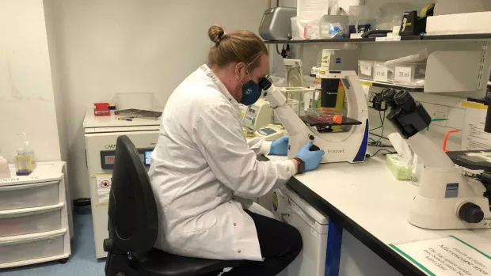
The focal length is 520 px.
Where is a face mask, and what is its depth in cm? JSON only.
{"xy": [249, 92], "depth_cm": 203.5}
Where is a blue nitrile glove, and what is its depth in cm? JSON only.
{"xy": [310, 156], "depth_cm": 210.8}
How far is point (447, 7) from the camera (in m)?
1.944
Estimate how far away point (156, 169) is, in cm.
192.9
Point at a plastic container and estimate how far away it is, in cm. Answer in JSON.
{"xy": [325, 115], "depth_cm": 226.9}
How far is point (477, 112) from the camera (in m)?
2.062
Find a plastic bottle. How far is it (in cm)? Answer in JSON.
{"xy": [28, 152], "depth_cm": 273.2}
